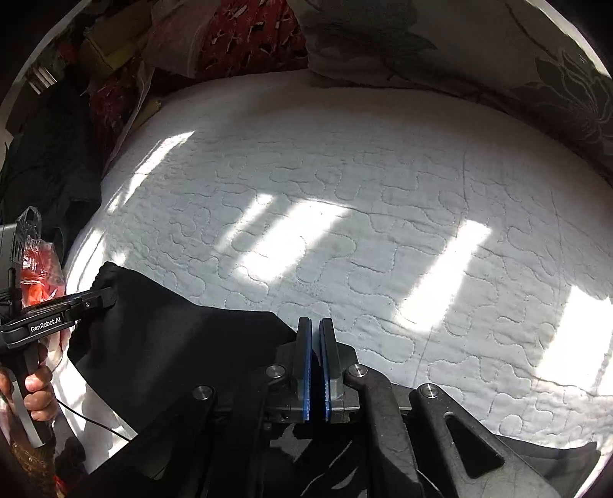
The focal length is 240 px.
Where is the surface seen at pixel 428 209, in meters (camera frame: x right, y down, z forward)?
(0.095, -0.043, 0.170)

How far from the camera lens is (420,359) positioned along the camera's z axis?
13.8 centimetres

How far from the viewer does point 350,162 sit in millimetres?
203

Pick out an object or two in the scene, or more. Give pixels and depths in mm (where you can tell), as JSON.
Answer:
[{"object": "black fabric", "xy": [172, 344]}, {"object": "quilt", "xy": [440, 268], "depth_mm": 152}]

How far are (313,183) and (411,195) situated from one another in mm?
87

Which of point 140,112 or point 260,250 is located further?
point 140,112

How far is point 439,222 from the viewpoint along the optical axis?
164 mm

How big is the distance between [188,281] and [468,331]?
0.237m

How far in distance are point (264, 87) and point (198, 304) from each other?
0.365 metres

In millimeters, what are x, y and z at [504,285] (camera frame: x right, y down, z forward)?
(148, 17, 135)

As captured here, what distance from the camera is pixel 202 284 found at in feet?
0.625

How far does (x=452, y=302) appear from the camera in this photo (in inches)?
5.62

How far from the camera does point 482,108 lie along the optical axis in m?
0.195

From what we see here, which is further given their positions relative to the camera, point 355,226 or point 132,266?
point 132,266

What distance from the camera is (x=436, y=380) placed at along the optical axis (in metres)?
0.130

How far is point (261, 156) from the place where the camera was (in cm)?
23.5

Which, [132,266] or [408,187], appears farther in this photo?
[132,266]

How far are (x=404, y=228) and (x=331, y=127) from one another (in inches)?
5.76
